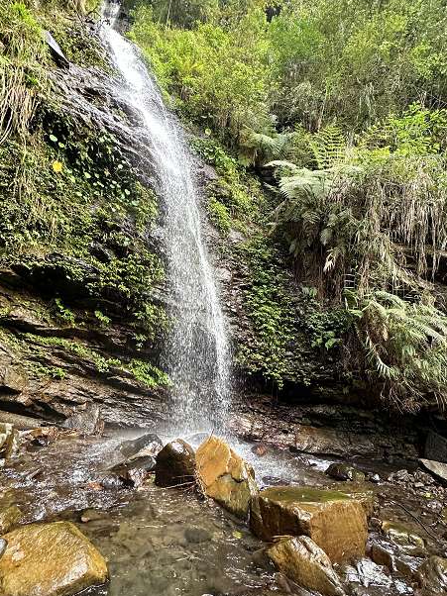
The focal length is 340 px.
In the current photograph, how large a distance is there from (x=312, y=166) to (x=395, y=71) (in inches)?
114

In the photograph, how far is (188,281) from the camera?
6.54 meters

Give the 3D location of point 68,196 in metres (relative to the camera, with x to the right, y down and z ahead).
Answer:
(-2.53, -1.63, 5.54)

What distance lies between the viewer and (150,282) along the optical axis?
581 cm

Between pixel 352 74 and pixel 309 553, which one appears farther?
pixel 352 74

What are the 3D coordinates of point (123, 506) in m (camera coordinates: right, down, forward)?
(-0.98, 2.04, 3.11)

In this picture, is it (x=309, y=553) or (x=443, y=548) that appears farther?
(x=443, y=548)

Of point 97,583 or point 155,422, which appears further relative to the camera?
point 155,422

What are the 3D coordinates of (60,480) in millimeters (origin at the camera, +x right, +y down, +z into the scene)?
(-1719, 1934, 3351)

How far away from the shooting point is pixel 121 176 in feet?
21.0

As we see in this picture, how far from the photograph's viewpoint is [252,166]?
9731mm

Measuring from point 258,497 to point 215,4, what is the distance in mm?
15567

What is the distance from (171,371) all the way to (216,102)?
7617 mm

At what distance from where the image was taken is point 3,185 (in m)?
4.85

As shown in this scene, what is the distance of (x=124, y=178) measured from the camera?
6.43 meters

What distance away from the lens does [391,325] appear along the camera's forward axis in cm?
535

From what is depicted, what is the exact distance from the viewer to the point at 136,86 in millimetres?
9095

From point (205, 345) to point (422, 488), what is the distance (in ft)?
13.0

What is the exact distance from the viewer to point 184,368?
19.7 ft

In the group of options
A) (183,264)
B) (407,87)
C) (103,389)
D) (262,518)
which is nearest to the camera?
(262,518)

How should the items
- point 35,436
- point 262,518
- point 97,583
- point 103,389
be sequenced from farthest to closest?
point 103,389, point 35,436, point 262,518, point 97,583

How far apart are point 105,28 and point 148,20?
4099mm

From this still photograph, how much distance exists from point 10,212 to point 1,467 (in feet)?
11.2
